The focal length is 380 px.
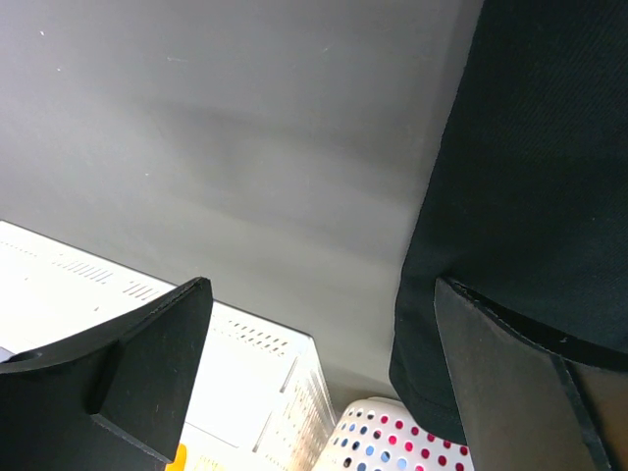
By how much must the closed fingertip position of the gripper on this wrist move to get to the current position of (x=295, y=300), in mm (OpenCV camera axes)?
(-15, 19, 78)

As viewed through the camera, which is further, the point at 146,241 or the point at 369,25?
the point at 146,241

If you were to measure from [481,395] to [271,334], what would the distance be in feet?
0.589

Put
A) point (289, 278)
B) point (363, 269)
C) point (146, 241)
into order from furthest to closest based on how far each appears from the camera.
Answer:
point (146, 241) → point (289, 278) → point (363, 269)

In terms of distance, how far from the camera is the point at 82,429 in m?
0.071

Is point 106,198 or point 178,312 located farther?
point 106,198

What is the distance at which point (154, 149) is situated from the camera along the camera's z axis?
0.162m

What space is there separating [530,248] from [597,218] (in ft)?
0.069

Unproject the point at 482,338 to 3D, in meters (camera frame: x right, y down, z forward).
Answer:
(0.044, 0.028, 0.103)

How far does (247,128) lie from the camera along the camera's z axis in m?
0.129

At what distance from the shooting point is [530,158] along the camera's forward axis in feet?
0.308

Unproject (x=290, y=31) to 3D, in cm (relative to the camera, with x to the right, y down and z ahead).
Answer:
(-0.7, -5.1, 9.6)

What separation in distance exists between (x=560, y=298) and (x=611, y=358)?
0.061m

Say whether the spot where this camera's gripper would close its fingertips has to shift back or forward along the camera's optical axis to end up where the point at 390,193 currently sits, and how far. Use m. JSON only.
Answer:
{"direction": "back", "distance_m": 0.023}

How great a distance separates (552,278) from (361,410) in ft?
0.703

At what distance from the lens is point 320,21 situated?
0.091 metres

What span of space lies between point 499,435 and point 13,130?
25.7cm

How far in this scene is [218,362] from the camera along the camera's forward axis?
25.5 cm

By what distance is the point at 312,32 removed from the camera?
0.094m

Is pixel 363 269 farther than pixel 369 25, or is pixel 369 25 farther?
pixel 363 269

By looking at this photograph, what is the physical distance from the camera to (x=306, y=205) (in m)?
0.150

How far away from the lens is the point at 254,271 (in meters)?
0.217

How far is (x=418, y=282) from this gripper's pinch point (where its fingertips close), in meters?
0.039

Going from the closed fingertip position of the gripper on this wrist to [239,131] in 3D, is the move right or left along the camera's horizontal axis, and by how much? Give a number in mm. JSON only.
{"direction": "left", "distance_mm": 28}

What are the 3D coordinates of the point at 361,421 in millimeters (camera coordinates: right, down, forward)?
(32, 137, 283)

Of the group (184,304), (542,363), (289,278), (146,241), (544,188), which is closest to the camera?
(542,363)

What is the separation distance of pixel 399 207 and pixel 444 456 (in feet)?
0.679
